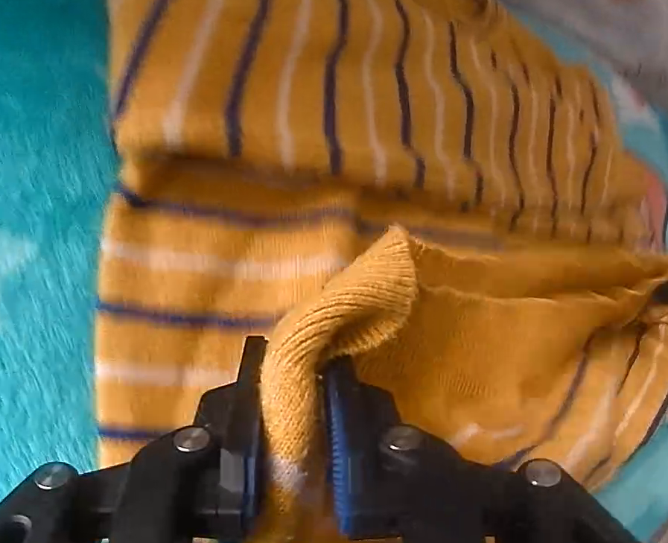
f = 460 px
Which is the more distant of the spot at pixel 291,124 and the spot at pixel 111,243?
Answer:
spot at pixel 291,124
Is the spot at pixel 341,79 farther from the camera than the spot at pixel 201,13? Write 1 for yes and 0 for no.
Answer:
1
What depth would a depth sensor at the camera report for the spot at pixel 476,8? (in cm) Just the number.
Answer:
33.2
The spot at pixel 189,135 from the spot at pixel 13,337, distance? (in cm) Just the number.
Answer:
9.6
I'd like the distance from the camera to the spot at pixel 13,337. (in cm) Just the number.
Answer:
12.8
